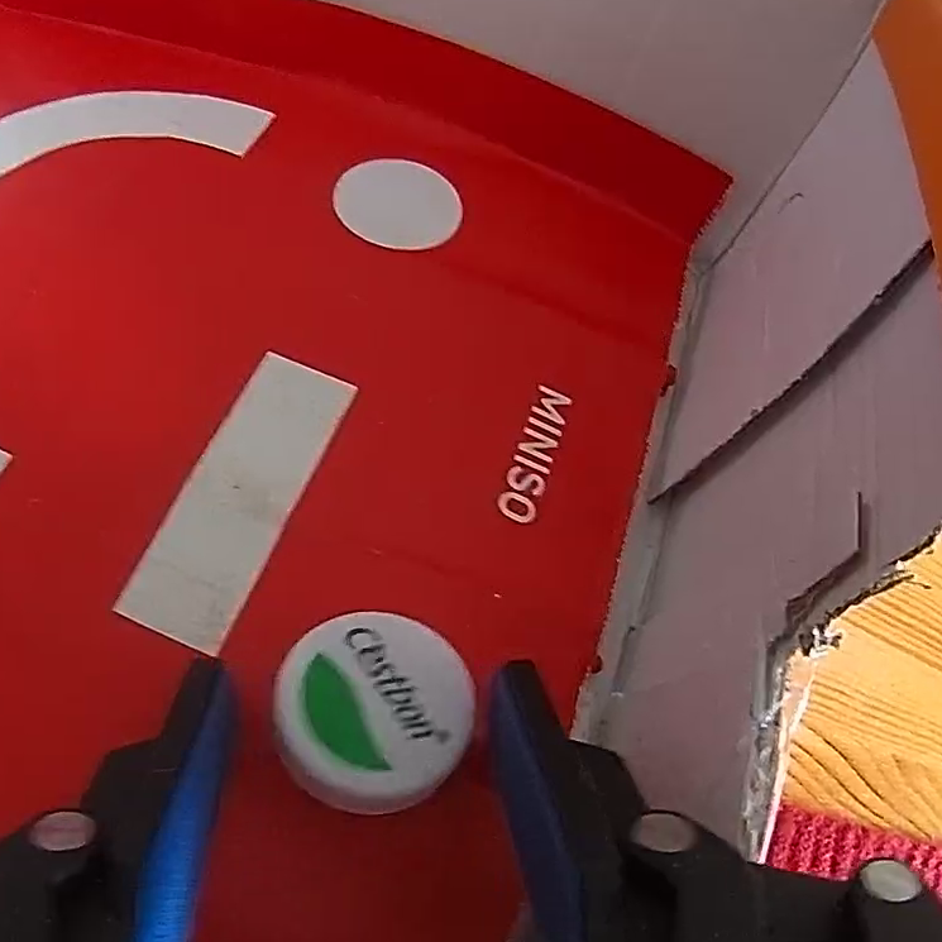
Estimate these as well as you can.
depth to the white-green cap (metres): 0.114
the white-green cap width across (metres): 0.030
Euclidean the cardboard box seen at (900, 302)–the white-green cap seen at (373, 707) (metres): 0.101
